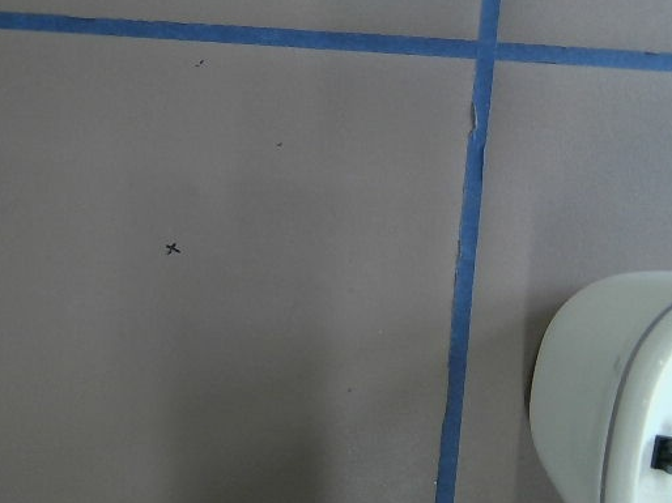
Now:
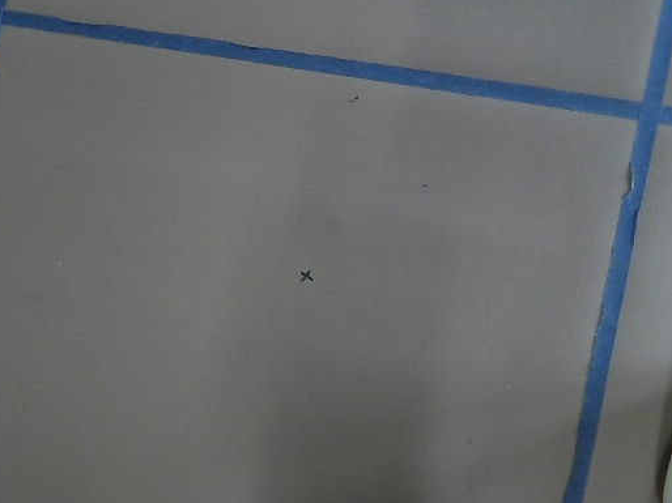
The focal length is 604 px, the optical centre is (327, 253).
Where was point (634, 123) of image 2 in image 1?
[472, 62]
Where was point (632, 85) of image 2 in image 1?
[466, 24]
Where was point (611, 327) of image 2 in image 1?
[469, 262]
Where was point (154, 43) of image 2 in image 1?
out of view
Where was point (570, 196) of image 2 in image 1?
[419, 140]
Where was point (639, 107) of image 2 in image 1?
[476, 46]
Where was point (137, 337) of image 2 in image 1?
[7, 331]
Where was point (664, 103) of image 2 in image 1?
[499, 40]
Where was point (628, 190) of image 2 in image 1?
[472, 128]
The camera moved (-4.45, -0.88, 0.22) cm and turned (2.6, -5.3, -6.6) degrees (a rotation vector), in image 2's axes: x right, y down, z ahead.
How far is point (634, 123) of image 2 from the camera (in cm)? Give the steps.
In image 1: (472, 62)
Lens distortion: small
Without the rotation = (472, 62) rotated by (-2.6, 5.3, 6.6) degrees = (550, 108)
Parallax in x = 550 - 634 = -84 px
Pixels from centre = 550 - 327 = 223 px
Depth = (focal length × move right - pixels from centre × move ahead) / parallax = (604 × (-4.45) - 223 × 0.22) / (-84) = (-2687.8 - 49.06) / (-84) = -2736.86 / (-84) = 32.6 cm
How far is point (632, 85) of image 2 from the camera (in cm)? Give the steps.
In image 1: (466, 24)
Lens distortion: small
Without the rotation = (466, 24) rotated by (-2.6, 5.3, 6.6) degrees = (548, 70)
Parallax in x = 548 - 632 = -84 px
Pixels from centre = 548 - 327 = 221 px
Depth = (focal length × move right - pixels from centre × move ahead) / parallax = (604 × (-4.45) - 221 × 0.22) / (-84) = (-2687.8 - 48.62) / (-84) = -2736.42 / (-84) = 32.6 cm
